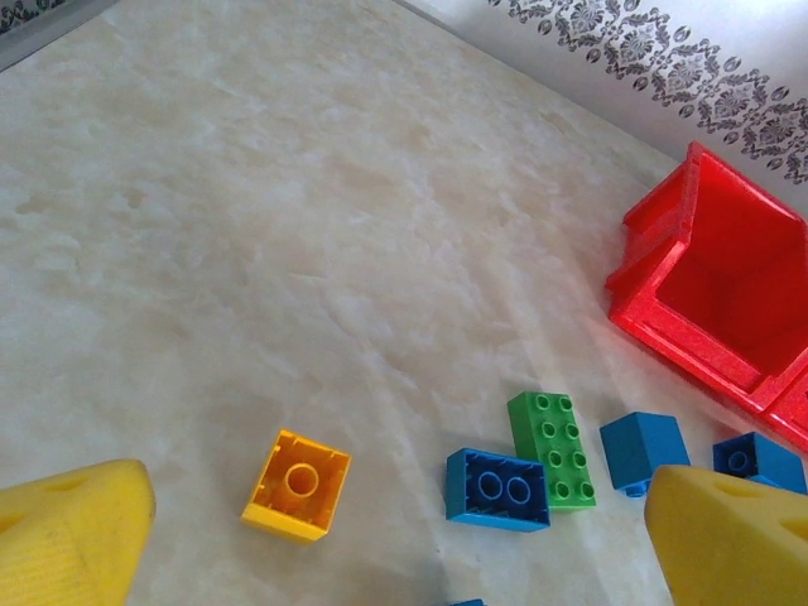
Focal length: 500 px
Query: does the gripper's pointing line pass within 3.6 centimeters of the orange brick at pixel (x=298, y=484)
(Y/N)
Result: N.
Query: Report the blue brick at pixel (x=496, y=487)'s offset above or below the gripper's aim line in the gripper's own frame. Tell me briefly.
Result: Shift 11.6 centimeters down.
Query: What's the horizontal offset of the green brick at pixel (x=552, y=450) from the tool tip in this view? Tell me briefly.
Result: It's 8.2 centimeters to the right.
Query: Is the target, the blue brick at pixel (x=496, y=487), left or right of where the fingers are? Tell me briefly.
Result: right
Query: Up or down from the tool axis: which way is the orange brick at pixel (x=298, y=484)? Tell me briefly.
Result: It's down.
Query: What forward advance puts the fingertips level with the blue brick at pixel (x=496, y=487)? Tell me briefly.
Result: Looks like 11.2 centimeters.
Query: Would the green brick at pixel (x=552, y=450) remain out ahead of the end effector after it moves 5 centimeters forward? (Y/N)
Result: Y.
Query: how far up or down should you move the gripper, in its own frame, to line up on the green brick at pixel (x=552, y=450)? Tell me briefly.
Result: Move the gripper 11.3 centimeters down.
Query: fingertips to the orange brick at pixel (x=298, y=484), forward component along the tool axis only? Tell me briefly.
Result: 7.8 centimeters or so.
